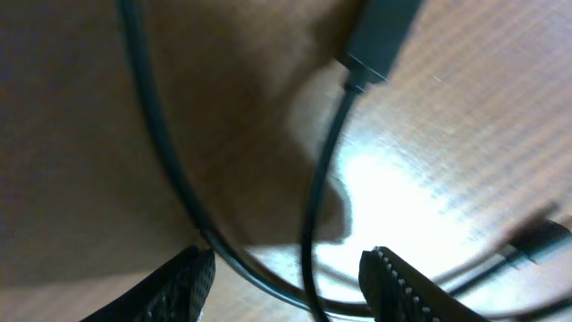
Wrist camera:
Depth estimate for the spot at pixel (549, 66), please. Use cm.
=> I'd estimate 10.2 cm.
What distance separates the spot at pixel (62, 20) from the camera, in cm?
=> I'd estimate 7.4 cm.
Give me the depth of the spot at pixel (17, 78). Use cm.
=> About 7.6 cm.
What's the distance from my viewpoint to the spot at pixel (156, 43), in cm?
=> Estimated at 7.9 cm.
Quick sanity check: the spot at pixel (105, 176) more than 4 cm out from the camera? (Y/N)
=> Y
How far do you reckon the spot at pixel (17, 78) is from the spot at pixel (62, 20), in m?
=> It comes to 0.020 m.
